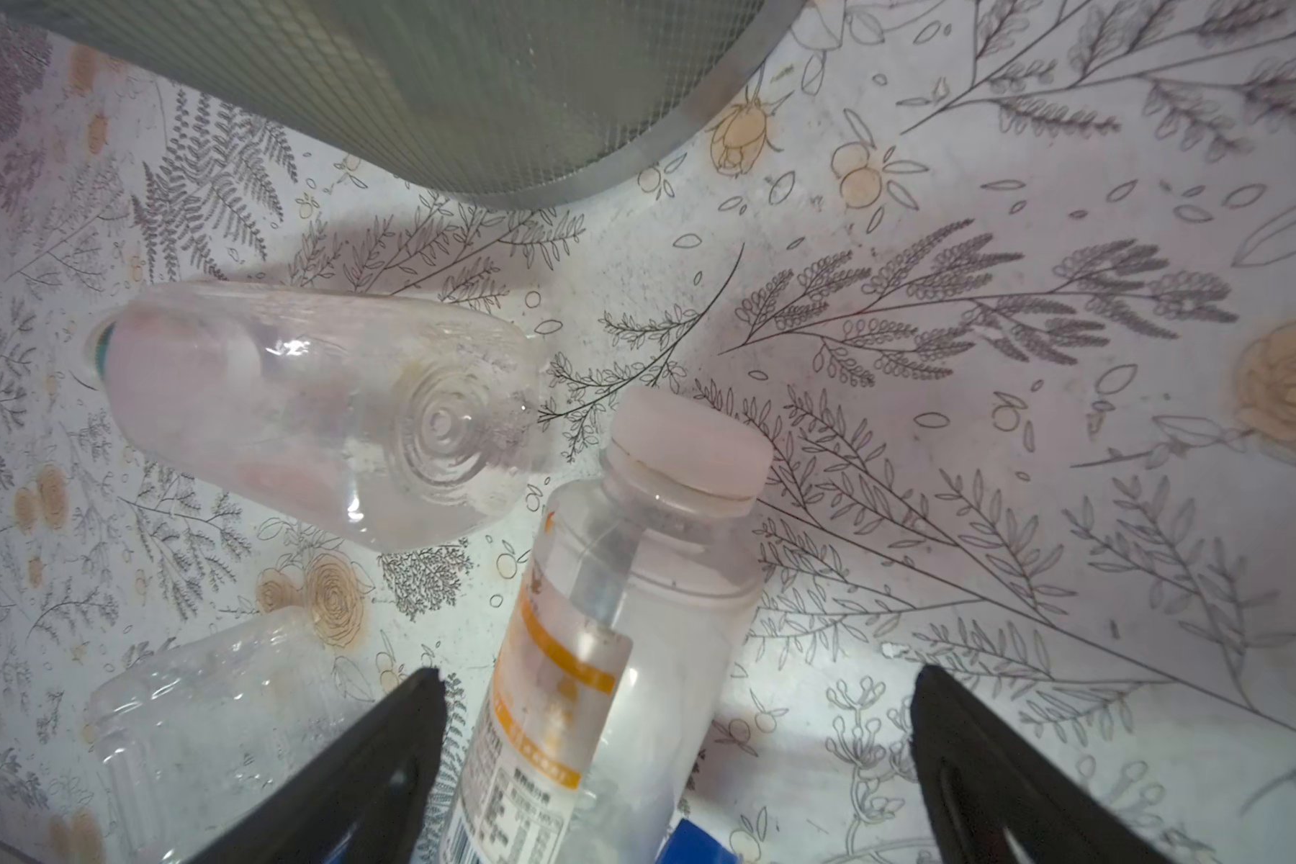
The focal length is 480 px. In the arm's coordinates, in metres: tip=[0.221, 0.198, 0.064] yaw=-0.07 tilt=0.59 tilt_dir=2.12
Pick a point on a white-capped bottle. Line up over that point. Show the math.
White-capped bottle: at (631, 599)
Spot straight below the gripper: (750, 604)
Offset right in the picture ~ -0.013 m
Offset up in the picture ~ 0.016 m
Picture right, in the arm's axes = (cos(yaw), sin(yaw)) = (cos(-0.07), sin(-0.07)) = (0.998, -0.070)
Picture up, in the arm's axes = (-sin(yaw), cos(yaw)) = (0.070, 0.998)
Move = offset right * picture right + offset up * picture up = -0.013 * (0.998, -0.070) + 0.016 * (0.070, 0.998) = (-0.012, 0.017) m
New position = tip + move = (0.221, 0.198) + (-0.012, 0.017) = (0.209, 0.215) m
Length of the move = sqrt((-0.012)**2 + 0.017**2) = 0.021 m
Lined up before moving (within 0.02 m)? 0.021 >= 0.02, so no
